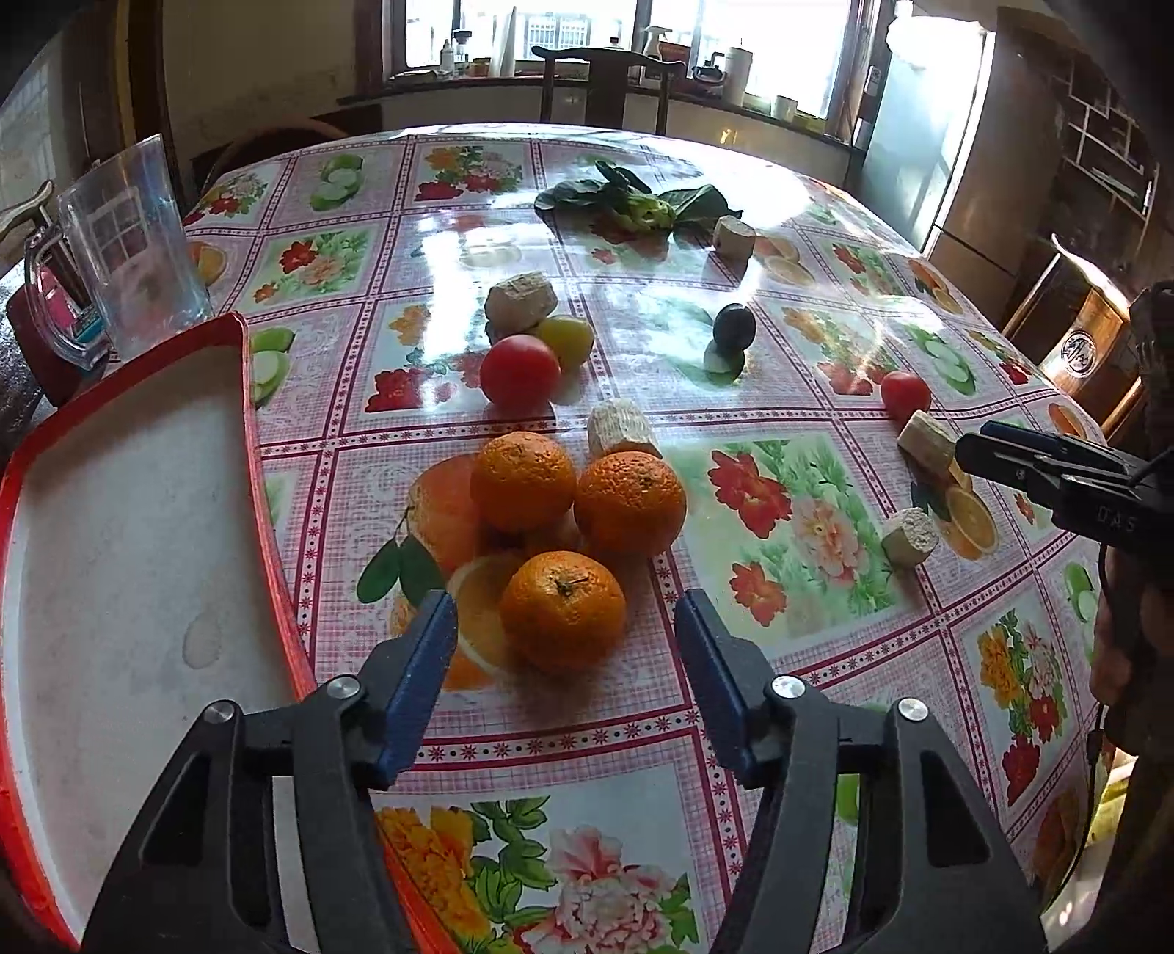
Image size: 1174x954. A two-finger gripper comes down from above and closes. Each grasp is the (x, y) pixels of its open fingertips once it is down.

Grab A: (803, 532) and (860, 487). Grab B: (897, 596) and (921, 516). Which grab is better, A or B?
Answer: B

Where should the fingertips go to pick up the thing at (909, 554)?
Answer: [[850, 541], [945, 548]]

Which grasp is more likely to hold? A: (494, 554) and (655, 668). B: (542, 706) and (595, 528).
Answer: A

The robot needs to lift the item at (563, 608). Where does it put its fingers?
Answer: [[470, 603], [654, 641]]

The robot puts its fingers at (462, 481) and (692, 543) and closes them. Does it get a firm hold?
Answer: Yes

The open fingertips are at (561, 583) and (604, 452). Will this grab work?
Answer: No

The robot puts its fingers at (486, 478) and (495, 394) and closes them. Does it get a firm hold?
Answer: No

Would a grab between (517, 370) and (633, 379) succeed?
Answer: No

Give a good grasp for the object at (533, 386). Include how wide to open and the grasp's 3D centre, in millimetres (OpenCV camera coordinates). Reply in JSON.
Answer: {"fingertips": [[468, 371], [576, 412]], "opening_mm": 53, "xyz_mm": [-19, -39, 189]}

